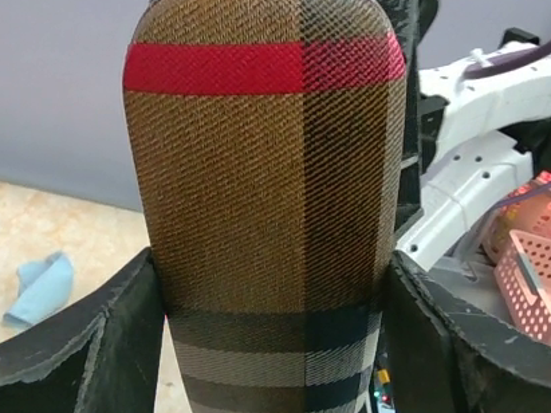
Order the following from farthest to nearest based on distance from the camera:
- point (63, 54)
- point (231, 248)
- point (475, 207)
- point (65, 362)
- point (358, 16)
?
point (63, 54) → point (475, 207) → point (231, 248) → point (358, 16) → point (65, 362)

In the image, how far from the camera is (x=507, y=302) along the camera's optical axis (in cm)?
78.6

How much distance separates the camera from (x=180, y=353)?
145 millimetres

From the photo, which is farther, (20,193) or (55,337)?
(20,193)

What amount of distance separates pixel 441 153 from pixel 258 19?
1.021 feet

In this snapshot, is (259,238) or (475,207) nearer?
(259,238)

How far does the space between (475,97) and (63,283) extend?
1.472 ft

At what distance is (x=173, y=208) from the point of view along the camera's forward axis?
118 mm

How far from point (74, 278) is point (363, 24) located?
58.5 centimetres

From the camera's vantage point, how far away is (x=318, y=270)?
0.12 m

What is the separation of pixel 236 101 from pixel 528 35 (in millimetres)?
474

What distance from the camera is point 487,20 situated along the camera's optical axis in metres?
0.67

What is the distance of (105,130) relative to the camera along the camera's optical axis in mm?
769

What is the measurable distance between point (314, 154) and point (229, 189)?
0.064ft

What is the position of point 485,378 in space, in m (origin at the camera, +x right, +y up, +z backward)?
(0.030, -0.025, -0.075)

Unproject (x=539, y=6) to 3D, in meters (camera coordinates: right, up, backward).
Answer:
(0.335, 0.254, -0.655)

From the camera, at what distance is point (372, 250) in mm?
122

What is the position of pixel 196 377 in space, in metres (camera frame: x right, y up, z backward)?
(-0.022, -0.047, -0.145)

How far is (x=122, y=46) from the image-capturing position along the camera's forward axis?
705 mm

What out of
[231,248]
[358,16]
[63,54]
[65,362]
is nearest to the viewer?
[65,362]

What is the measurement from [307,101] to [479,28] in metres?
0.66

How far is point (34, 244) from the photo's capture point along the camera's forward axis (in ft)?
2.10

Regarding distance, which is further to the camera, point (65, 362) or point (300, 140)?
point (300, 140)
